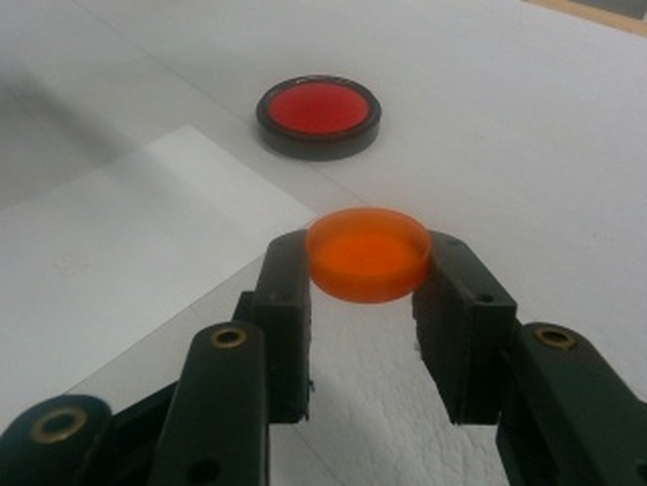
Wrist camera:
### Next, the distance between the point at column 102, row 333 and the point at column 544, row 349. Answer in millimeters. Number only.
149

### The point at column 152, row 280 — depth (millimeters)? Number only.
176

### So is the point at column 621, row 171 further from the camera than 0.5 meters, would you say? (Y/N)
N

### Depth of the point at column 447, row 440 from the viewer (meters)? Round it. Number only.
0.13

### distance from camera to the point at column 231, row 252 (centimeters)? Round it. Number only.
19

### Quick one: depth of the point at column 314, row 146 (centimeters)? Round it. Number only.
22

